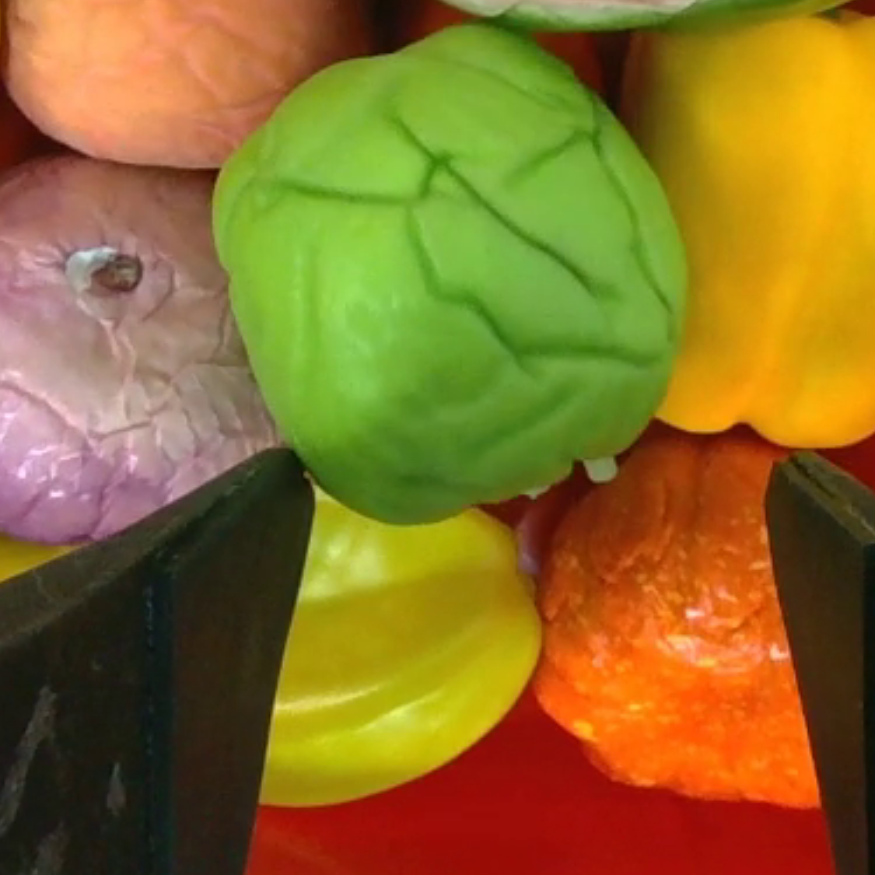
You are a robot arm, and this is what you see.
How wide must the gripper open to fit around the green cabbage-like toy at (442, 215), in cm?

Just about 6.0 centimeters.

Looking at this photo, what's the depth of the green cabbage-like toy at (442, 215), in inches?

4.9 inches from the camera.

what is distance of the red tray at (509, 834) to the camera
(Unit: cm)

Approximately 20.3 centimeters.

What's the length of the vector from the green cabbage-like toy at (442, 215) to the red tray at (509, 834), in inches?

About 5.4 inches.

